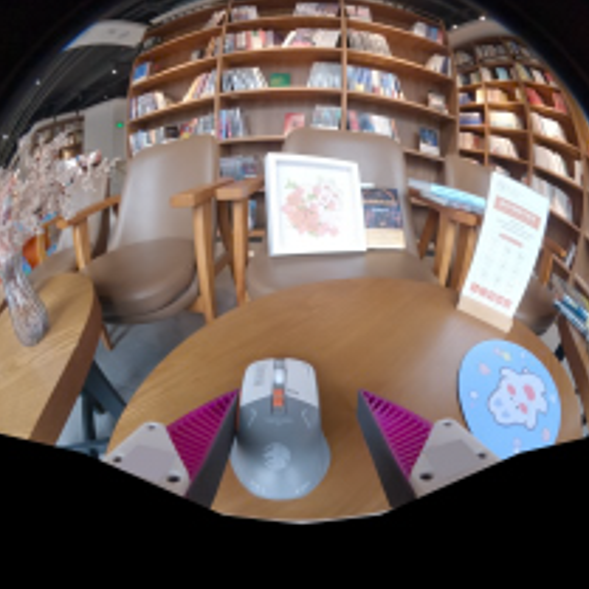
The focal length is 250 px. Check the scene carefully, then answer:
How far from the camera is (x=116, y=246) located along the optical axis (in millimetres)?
826

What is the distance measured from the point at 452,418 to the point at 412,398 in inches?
1.86

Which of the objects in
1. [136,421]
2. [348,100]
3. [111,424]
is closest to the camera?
[136,421]

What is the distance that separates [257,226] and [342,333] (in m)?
1.734

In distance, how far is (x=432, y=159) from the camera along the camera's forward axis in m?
1.496

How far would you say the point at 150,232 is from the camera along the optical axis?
837 millimetres

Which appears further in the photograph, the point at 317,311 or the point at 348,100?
the point at 348,100

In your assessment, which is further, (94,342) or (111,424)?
(111,424)

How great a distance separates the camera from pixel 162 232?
2.759 feet

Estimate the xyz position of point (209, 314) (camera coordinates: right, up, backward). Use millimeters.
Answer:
(-256, -58, -715)

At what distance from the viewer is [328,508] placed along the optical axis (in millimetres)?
119

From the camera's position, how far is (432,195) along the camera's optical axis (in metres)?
0.543

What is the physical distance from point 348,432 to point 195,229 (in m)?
0.601

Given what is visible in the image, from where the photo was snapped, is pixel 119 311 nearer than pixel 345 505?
No

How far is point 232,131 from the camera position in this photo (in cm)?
140.7

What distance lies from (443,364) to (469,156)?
3.691 m

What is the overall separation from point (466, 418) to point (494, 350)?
130 mm

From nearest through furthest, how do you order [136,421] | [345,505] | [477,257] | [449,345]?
1. [345,505]
2. [136,421]
3. [449,345]
4. [477,257]

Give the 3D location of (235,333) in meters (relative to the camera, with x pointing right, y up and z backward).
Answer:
(-0.067, -0.044, -0.273)

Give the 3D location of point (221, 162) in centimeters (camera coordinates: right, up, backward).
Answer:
(-51.8, 93.0, -149.8)

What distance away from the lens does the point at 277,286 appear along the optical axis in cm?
54.0

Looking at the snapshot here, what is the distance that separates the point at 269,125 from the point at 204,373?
1932 mm

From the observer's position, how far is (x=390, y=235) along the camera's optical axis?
73.1 cm
